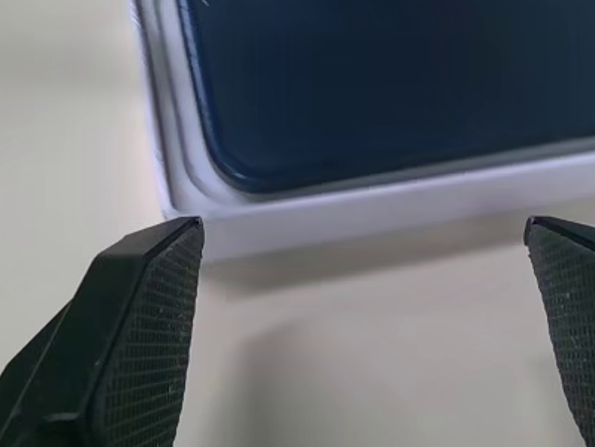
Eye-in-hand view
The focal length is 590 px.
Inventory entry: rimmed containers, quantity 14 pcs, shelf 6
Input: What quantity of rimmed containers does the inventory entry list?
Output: 14 pcs
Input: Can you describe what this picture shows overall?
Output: A white-rimmed, rounded-corner object with a dark navy area inside its rim sits on a plain pale surface, running out of view at the top and right. Two black gripper fingers with ridged surfaces reach in from the lower left and right edges. The image is a little blurry, and soft shadows fall on the surface.
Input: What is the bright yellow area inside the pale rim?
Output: The area inside the rim is dark navy blue, not bright yellow.
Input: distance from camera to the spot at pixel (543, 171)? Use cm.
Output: around 14.3 centimeters
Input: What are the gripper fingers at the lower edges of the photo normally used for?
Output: Grasping and holding objects
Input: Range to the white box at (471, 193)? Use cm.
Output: around 14.2 centimeters
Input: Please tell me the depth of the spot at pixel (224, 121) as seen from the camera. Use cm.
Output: around 12.7 centimeters
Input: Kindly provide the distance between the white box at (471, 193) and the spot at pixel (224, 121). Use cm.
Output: around 6.2 centimeters
